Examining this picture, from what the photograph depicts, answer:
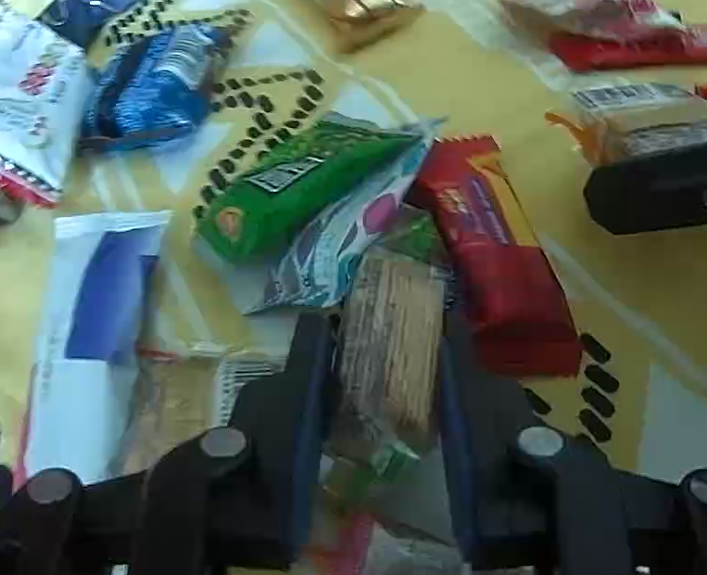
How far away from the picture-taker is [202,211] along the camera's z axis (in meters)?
0.178

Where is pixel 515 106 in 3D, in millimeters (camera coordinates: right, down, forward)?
(59, -65, 195)

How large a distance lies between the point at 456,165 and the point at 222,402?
9.1cm

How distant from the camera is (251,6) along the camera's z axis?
252 mm

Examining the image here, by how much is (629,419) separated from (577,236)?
0.059 metres

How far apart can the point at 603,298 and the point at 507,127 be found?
0.242 feet

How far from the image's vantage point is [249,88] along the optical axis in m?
0.214

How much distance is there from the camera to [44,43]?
0.197 meters

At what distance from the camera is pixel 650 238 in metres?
0.157

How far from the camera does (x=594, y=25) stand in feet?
0.654

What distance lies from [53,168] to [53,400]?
0.088 metres

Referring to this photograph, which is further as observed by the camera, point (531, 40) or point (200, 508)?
point (531, 40)

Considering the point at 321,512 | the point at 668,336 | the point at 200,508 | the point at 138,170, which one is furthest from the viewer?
the point at 138,170

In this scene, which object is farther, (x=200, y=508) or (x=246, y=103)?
(x=246, y=103)

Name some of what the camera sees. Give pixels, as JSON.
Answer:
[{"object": "clear-wrapped cracker pack", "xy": [388, 342]}]

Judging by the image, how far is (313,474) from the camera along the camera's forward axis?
0.274 feet

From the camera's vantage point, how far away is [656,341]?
138 mm

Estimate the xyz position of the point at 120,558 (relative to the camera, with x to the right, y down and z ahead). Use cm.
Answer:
(-3.2, 3.9, 6.9)
